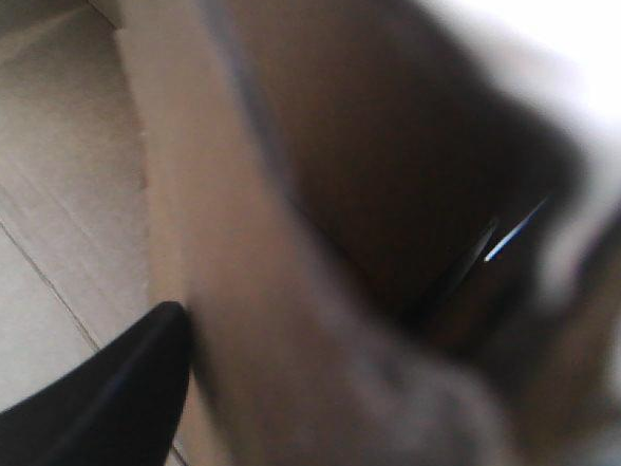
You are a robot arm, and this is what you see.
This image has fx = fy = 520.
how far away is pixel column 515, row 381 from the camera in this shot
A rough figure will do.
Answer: about 0.09 metres
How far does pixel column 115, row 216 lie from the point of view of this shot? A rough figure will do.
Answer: about 0.23 metres
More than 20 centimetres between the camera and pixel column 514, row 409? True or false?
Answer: false
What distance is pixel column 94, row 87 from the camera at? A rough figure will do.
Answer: about 0.25 metres
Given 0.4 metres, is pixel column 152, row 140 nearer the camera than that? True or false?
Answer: true
